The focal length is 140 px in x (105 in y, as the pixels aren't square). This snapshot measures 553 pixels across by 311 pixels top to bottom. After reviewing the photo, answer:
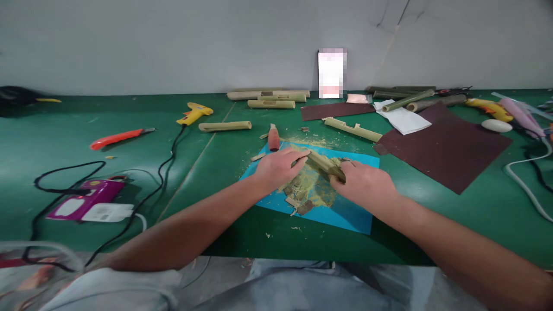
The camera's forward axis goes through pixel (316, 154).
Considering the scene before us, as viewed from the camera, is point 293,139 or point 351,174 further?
point 293,139

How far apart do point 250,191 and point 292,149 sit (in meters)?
0.127

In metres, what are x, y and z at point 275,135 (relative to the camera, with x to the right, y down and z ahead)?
(-0.110, -0.068, 0.365)

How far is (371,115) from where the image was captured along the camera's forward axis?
42.4cm

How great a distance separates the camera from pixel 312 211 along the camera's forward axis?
0.268m

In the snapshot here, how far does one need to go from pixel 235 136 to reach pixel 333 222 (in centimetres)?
38.9

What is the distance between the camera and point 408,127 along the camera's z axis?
1.236 feet

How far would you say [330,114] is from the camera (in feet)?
1.426

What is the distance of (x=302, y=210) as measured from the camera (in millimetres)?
269

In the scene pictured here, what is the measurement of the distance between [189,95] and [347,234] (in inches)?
30.73

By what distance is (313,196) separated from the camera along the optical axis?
11.25 inches

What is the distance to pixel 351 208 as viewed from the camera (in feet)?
0.881

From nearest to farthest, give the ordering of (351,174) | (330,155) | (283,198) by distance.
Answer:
1. (351,174)
2. (283,198)
3. (330,155)

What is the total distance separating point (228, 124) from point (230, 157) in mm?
130

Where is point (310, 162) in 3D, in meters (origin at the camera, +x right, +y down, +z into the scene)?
(-0.017, 0.023, 0.334)

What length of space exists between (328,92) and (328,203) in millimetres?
432

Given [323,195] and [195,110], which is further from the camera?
[195,110]

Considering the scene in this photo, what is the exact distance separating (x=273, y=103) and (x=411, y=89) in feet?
1.544

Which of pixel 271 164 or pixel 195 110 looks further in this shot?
pixel 195 110

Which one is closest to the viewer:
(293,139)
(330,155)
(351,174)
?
(351,174)

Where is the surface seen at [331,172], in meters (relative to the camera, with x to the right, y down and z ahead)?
(0.031, 0.049, 0.293)

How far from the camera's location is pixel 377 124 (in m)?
0.401

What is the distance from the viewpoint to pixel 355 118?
421 mm
